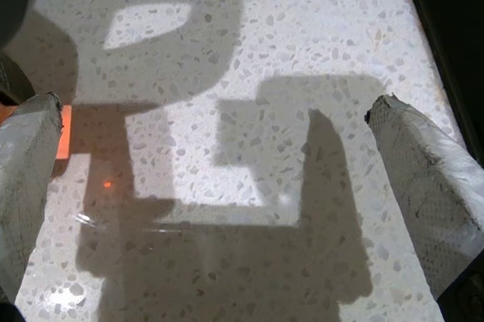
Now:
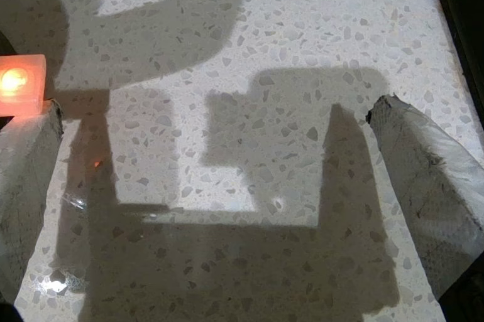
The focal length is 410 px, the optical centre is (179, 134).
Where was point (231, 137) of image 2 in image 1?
[231, 154]
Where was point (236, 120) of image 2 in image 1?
[235, 138]
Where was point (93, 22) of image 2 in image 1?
[100, 51]
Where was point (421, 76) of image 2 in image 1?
[405, 91]
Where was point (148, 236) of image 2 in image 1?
[157, 249]
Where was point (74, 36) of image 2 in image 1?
[83, 64]
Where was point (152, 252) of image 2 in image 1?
[162, 263]
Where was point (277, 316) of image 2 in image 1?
[279, 318]
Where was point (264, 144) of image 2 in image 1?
[262, 159]
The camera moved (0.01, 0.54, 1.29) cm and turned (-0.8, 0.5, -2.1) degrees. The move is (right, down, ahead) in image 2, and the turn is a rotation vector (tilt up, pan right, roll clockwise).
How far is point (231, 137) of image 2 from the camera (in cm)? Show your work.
Same point in image 1: (231, 154)
Lens distortion: small
With the camera's turn undone = (231, 154) rotated by (0.8, -0.5, 2.1) degrees = (227, 150)
Parallax in y = 150 - 137 = 13 px
Pixels from centre = 150 - 134 = 16 px
Depth = (focal length * move down - pixels from centre * move ahead) / parallax = (410 * 0.54 - 16 * 1.29) / 13 = (221.4 - 20.64) / 13 = 200.76 / 13 = 15.4 cm
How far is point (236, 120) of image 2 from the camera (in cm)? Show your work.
Same point in image 1: (235, 138)
Lens distortion: small
With the camera's turn undone = (235, 138) rotated by (0.8, -0.5, 2.1) degrees = (231, 134)
Parallax in y = 134 - 120 = 14 px
Pixels from centre = 134 - 134 = 0 px
Depth = (focal length * move down - pixels from centre * move ahead) / parallax = (410 * 0.54 - 0 * 1.29) / 14 = (221.4 - 0) / 14 = 221.4 / 14 = 15.8 cm
